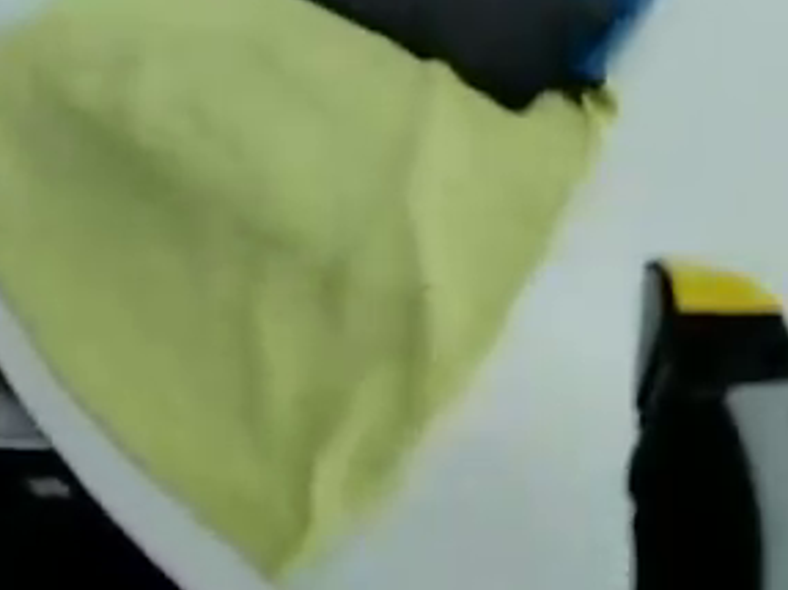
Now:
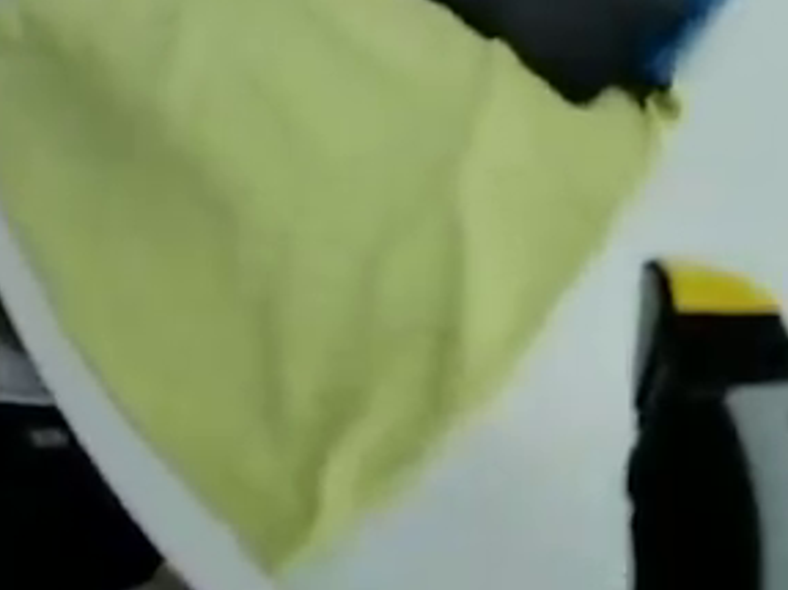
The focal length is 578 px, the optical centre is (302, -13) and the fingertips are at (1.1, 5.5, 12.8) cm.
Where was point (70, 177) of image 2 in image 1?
[45, 225]
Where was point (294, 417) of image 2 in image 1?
[277, 426]
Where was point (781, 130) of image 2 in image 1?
[721, 113]
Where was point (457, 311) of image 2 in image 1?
[419, 320]
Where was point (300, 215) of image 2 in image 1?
[266, 242]
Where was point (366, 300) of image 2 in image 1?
[333, 317]
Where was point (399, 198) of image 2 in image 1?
[354, 220]
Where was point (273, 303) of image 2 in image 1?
[249, 323]
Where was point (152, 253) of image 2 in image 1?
[128, 291]
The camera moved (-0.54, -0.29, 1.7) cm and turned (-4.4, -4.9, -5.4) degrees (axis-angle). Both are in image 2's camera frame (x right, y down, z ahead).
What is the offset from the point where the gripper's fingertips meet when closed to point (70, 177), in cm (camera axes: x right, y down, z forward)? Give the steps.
In image 1: (45, 225)
Lens distortion: too large to triangulate
Estimated depth ≈ 24.7 cm
Right of the camera ≈ -11.0 cm
Down from the camera ≈ 8.9 cm
Offset = (right, down, depth) - fingertips = (-11.0, 8.9, 24.7) - (1.1, 5.5, 12.8) = (-12.1, 3.4, 11.9) cm
If I closed now, would that point be between the fingertips? no
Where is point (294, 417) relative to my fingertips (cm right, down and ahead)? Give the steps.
In image 1: (277, 426)
Lens distortion: too large to triangulate
Estimated depth ≈ 15.5 cm
Right of the camera ≈ -0.3 cm
Down from the camera ≈ 14.5 cm
Offset = (right, down, depth) - fingertips = (-0.3, 14.5, 15.5) - (1.1, 5.5, 12.8) = (-1.4, 9.0, 2.7) cm
If I closed now, would that point be between the fingertips? no
